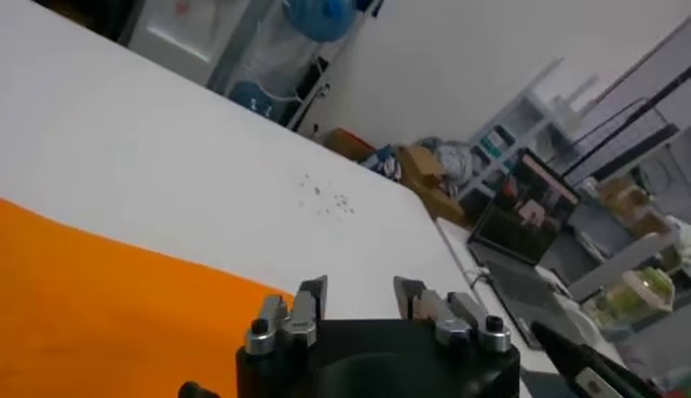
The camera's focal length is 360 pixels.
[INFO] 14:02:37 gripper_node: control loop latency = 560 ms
1. Depth check: which is nearer the camera, the surface at (x=644, y=17) or the surface at (x=63, y=335)?
surface at (x=63, y=335)
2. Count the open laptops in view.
There is one open laptop.
3. Which is farther out, the surface at (x=418, y=238) or the surface at (x=586, y=98)?
surface at (x=586, y=98)
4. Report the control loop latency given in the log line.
560 ms
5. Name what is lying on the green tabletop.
The tabletop is white, not green; small dark specks and an orange sheet lie on it
6. checking depth order, the surface at (x=452, y=213) or the orange fabric at pixel (x=108, y=313) nearer the camera?
orange fabric at pixel (x=108, y=313)
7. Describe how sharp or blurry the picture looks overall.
Somewhat soft and blurry
